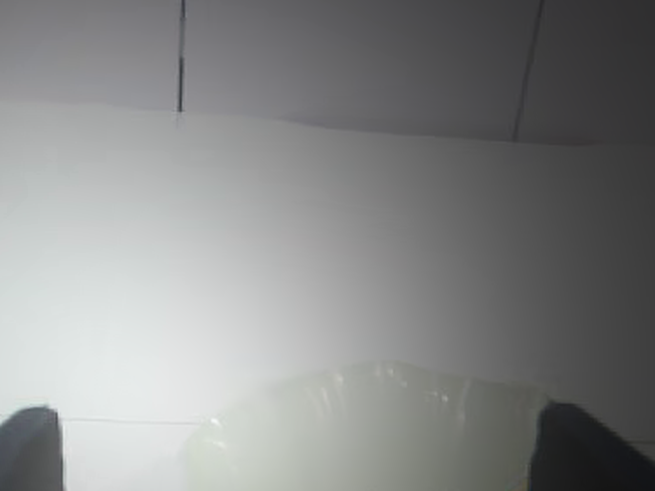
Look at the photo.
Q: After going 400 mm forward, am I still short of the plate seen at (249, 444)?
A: No.
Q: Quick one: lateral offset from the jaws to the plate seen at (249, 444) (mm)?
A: Left by 17 mm.
